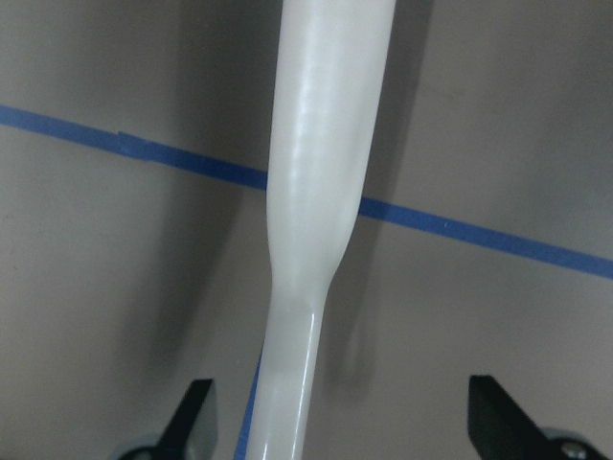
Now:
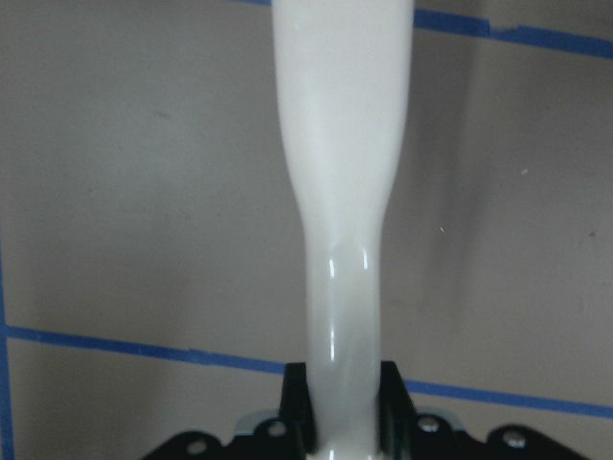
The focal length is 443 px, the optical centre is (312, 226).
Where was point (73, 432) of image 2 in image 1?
out of view
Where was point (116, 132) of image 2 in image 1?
out of view
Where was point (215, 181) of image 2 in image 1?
out of view
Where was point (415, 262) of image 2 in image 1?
[455, 21]
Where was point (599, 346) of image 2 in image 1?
out of view
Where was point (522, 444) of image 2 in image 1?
on the gripper
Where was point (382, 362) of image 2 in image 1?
on the gripper
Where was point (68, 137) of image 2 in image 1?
out of view
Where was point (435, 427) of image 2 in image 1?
on the gripper
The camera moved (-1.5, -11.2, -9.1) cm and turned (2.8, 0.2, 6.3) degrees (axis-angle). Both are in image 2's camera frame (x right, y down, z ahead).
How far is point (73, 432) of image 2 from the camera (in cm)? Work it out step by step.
Same point in image 1: out of view, so can't triangulate
Depth ≈ 33.8 cm
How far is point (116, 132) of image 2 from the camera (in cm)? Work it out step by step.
Same point in image 1: out of view, so can't triangulate
Depth ≈ 27.4 cm
